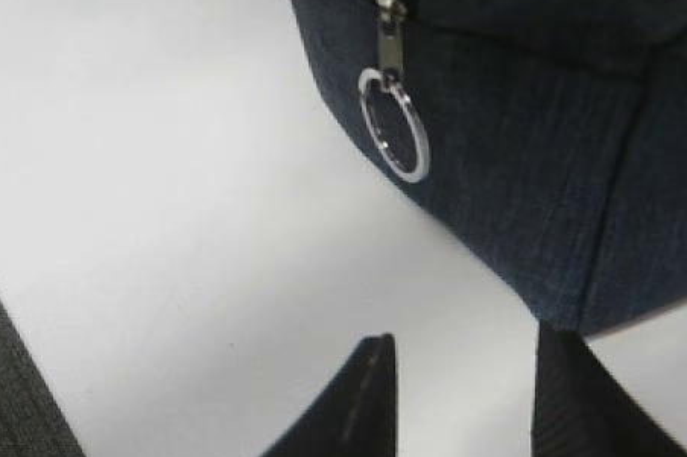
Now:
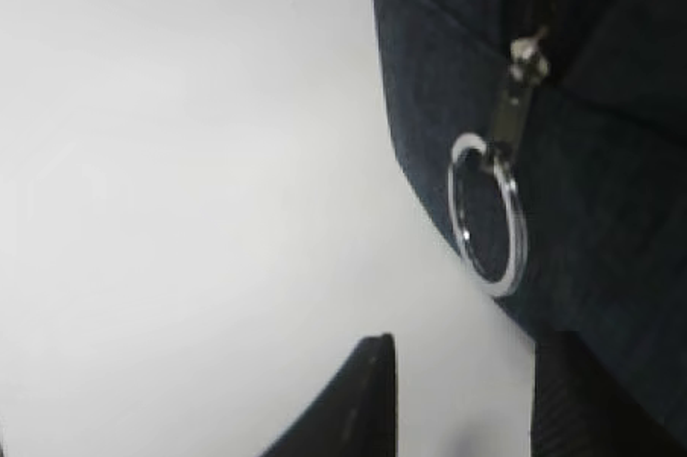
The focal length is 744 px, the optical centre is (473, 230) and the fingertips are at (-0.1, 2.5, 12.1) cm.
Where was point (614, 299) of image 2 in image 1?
[490, 166]
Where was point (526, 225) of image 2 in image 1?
[423, 126]
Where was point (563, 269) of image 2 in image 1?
[454, 151]
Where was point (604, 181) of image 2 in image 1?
[464, 83]
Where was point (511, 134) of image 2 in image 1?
[395, 61]
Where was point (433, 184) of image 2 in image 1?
[350, 109]
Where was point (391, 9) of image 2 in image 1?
out of view
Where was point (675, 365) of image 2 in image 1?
[537, 210]
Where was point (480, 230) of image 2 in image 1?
[394, 137]
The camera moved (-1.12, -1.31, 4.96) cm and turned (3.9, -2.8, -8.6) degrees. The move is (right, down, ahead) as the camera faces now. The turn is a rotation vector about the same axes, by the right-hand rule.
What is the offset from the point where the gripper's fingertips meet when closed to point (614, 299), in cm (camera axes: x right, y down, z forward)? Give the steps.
Same point in image 1: (490, 166)
Lens distortion: small
Corrected for the turn = (490, 166) rotated by (-3.9, 2.8, 8.6) degrees = (532, 222)
Parallax in x = 532 - 614 = -82 px
Pixels from centre = 532 - 473 = 59 px
Depth = (focal length × move right - pixels from centre × move ahead) / parallax = (744 × (-1.12) - 59 × 4.96) / (-82) = (-833.28 - 292.64) / (-82) = -1125.92 / (-82) = 13.7 cm
Right of the camera = (x - centre x) × depth / focal length = (614 - 473) × 13.7 / 744 = 2.6 cm
Down from the camera = (y - centre y) × depth / focal length = (299 - 230) × 13.7 / 744 = 1.3 cm
From the fingertips = (right, down, depth) - fingertips = (2.6, 1.3, 13.7) - (-0.1, 2.5, 12.1) = (2.7, -1.2, 1.6) cm
If I closed now, would that point be between the fingertips? no
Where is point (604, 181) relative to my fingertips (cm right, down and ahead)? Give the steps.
Same point in image 1: (464, 83)
Lens distortion: small
Corrected for the turn = (464, 83) rotated by (-3.9, 2.8, 8.6) degrees = (518, 138)
Parallax in x = 518 - 604 = -86 px
Pixels from centre = 518 - 473 = 45 px
Depth = (focal length × move right - pixels from centre × move ahead) / parallax = (744 × (-1.12) - 45 × 4.96) / (-86) = (-833.28 - 223.2) / (-86) = -1056.48 / (-86) = 12.3 cm
Right of the camera = (x - centre x) × depth / focal length = (604 - 473) × 12.3 / 744 = 2.2 cm
Down from the camera = (y - centre y) × depth / focal length = (181 - 230) × 12.3 / 744 = -0.8 cm
From the fingertips = (right, down, depth) - fingertips = (2.2, -0.8, 12.3) - (-0.1, 2.5, 12.1) = (2.3, -3.3, 0.2) cm
If I closed now, would that point be between the fingertips? no
